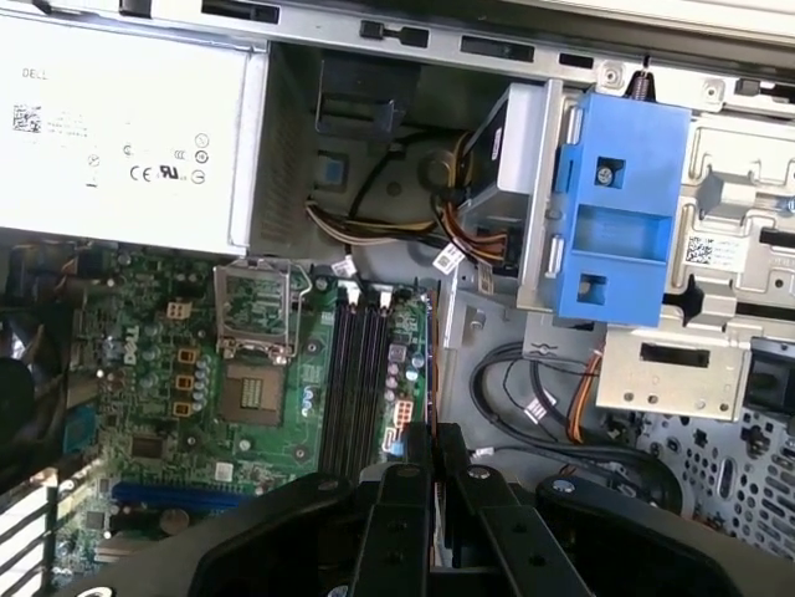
Input: From this photo, how wide is the blue bracket seen at x=616, y=207?
Output: 4.5 centimeters
Input: Estimate how far from the lens the blue bracket seen at x=616, y=207 is.
Output: 17.9 centimeters
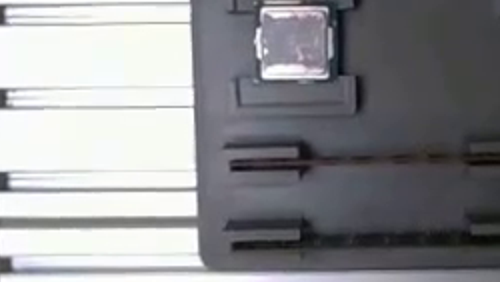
Input: From this photo, how wide is the small square silver chip seen at x=293, y=43?
Output: 3.6 centimeters
Input: Estimate how far from the lens the grey parts holder seen at x=399, y=57 is.
Output: 36.2 centimeters
